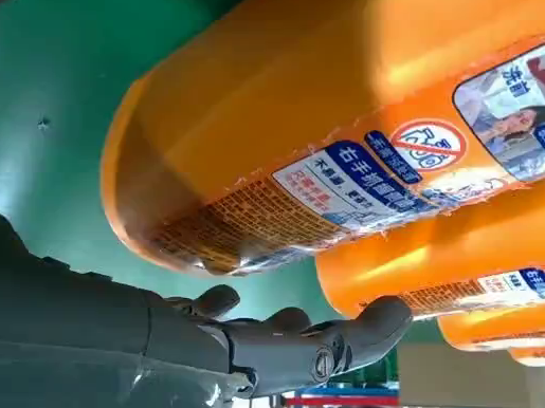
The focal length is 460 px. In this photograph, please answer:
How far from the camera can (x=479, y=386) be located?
2.346 ft

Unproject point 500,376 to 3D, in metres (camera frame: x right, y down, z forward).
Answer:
(0.359, 0.273, 0.701)

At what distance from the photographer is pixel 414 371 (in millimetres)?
790

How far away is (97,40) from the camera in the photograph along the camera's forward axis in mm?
175

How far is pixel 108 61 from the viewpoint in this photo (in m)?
0.19

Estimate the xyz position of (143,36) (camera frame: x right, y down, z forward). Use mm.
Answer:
(-48, -62, 173)

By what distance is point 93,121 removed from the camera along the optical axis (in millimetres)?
225

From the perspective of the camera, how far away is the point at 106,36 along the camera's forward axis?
17.3 cm

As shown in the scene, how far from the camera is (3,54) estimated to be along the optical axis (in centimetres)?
18.4

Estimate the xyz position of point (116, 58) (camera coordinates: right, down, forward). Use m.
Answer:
(-0.061, -0.058, 0.184)

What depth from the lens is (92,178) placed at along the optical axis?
0.925ft

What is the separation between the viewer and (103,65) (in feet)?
0.62
